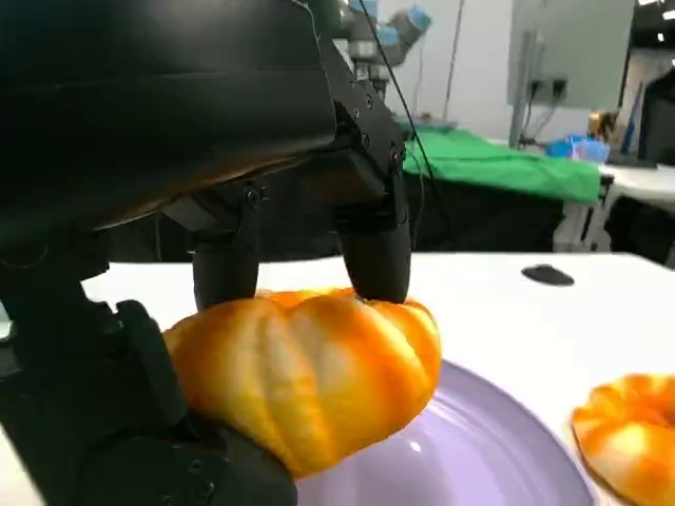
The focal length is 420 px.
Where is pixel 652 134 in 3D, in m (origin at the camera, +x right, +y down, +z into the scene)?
(1.135, -0.444, 1.507)

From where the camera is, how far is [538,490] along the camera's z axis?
19.4cm

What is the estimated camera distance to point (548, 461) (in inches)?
7.89

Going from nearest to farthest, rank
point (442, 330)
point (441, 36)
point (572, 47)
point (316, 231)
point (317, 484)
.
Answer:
point (317, 484)
point (442, 330)
point (316, 231)
point (572, 47)
point (441, 36)

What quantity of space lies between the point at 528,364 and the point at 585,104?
42.05 inches

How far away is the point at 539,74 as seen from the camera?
126.5 cm

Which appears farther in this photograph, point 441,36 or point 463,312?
point 441,36

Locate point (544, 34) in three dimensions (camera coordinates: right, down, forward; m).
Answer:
(0.591, -0.650, 1.205)

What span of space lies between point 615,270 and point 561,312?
217 mm

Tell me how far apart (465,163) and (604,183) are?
0.290m

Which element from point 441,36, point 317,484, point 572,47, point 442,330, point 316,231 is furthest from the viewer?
point 441,36

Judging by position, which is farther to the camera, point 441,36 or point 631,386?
point 441,36

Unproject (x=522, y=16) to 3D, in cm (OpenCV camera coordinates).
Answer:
(56.1, -75.0, 128.5)

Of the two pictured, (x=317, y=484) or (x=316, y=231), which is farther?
(x=316, y=231)

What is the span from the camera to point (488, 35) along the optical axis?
6.132 ft

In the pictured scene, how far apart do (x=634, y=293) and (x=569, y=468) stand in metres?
0.385

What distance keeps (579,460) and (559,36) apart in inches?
49.97

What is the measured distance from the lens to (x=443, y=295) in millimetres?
429

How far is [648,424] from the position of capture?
0.707ft

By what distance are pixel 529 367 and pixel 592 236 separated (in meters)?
0.678

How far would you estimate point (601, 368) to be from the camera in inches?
12.64

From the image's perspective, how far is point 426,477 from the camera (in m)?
0.207

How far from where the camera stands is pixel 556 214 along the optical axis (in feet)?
2.635
